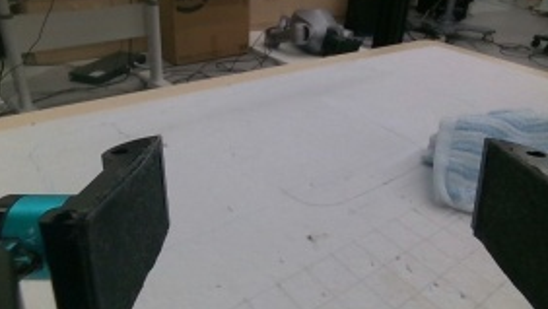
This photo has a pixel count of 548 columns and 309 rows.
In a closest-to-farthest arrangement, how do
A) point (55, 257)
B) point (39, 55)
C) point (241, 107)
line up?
point (55, 257) < point (241, 107) < point (39, 55)

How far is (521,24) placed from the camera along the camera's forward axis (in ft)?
12.17

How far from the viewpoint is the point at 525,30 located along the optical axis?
11.612 ft

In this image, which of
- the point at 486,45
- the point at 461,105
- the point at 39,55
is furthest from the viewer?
the point at 486,45

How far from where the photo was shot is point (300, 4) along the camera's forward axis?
2.98 m

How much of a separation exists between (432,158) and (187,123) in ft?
0.71

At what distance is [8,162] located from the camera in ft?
1.03

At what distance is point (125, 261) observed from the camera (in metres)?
0.08

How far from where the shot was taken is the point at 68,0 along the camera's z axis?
181.0cm

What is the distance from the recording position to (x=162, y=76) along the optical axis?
2.03m

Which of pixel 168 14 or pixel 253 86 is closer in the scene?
pixel 253 86

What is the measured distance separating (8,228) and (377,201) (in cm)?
25.4

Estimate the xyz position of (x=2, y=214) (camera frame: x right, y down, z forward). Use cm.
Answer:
(-4.9, 1.1, 7.7)

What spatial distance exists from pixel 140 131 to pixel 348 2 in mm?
2980

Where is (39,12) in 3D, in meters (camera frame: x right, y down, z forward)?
(-0.946, -0.574, 1.691)

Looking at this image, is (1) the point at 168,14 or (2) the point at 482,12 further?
(2) the point at 482,12

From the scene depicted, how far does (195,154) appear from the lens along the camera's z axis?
1.113 ft

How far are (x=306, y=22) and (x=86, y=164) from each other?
2375 mm

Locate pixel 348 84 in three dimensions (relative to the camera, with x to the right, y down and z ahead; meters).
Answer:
(0.089, -0.084, 0.501)

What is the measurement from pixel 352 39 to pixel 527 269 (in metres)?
2.49

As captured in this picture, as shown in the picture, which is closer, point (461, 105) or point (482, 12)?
point (461, 105)

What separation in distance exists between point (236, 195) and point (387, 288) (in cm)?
11.9

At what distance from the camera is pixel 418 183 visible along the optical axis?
0.32 meters
